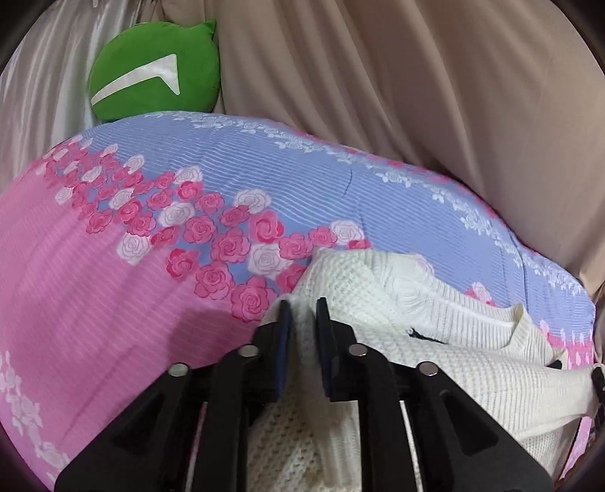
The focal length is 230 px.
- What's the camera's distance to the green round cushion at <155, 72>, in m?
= 0.305
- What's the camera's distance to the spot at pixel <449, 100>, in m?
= 0.255
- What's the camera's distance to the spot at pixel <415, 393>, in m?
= 0.062
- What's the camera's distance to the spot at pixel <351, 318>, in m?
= 0.130
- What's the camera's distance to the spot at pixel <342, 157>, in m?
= 0.293
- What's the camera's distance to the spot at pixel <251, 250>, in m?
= 0.187
